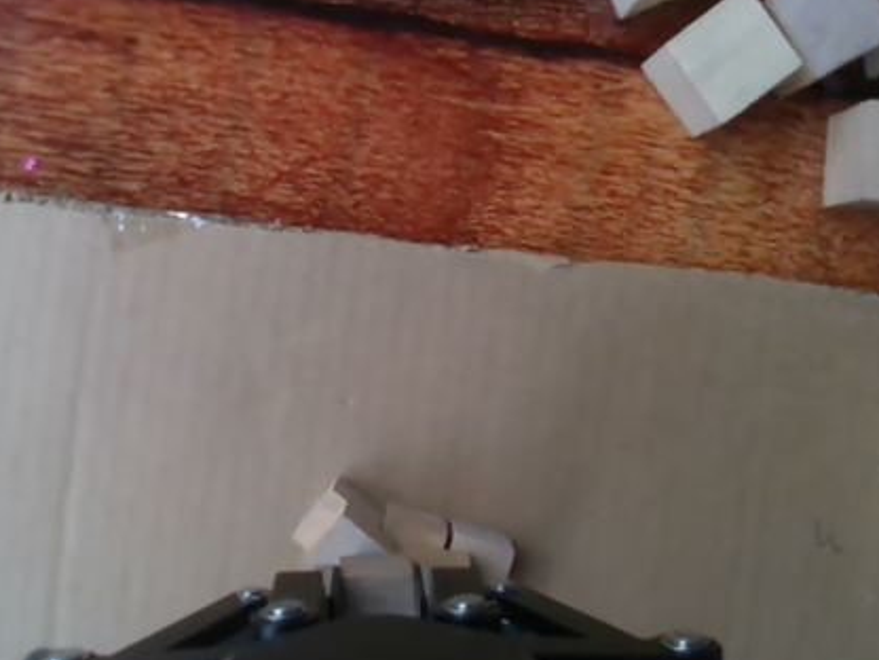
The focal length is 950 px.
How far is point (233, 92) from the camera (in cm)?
32.1
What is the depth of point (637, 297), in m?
0.317
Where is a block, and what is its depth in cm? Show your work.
Location: (721, 64)
Opposite edges: (691, 23), (751, 103)
Size in the image = √((751 - 691)² + (103 - 23)²) = 100 px
Real size ≈ 3.0 cm
Depth = focal length · real size / size in the image = 950 · 3.0 / 100 = 28.5 cm
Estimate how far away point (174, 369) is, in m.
0.316
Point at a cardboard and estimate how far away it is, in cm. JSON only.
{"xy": [41, 415], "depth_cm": 31.7}
